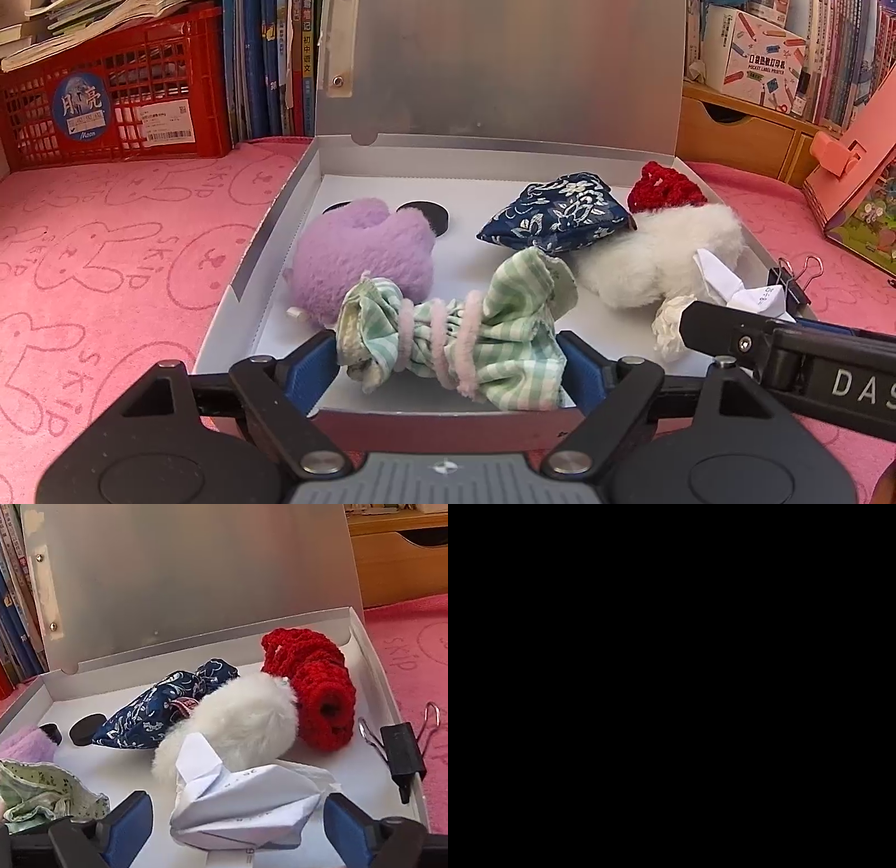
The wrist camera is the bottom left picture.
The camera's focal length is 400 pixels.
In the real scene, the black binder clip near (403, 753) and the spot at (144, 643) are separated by 280mm, point to point.
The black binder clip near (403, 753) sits 162mm from the camera.
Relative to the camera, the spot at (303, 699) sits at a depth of 213mm.
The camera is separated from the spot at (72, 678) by 375mm.
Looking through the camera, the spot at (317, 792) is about 130mm away.
